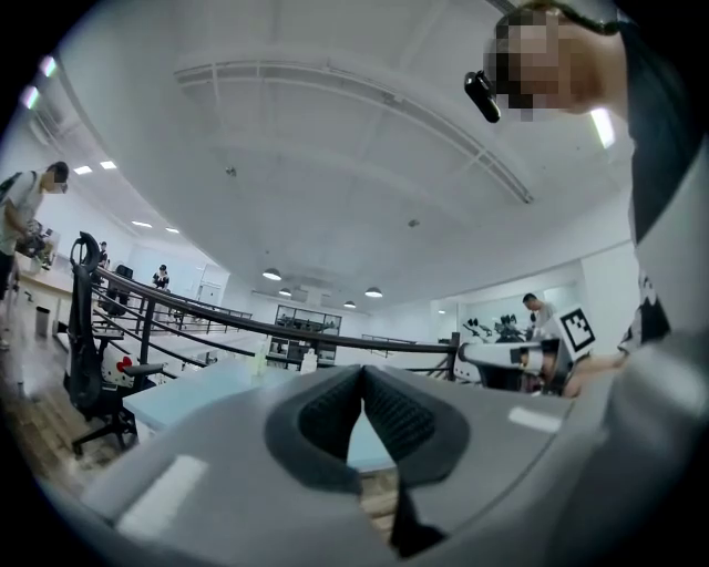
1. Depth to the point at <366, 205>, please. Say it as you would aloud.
three hundred forty-one centimetres
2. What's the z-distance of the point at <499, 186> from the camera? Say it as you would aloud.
two hundred twenty centimetres
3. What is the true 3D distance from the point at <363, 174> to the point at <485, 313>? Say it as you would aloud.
five hundred two centimetres
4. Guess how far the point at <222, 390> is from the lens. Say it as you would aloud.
forty-eight centimetres
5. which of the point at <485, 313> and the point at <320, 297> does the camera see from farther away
the point at <320, 297>
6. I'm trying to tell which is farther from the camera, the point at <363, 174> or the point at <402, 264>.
the point at <402, 264>
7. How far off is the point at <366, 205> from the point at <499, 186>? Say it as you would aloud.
two hundred sixty-three centimetres
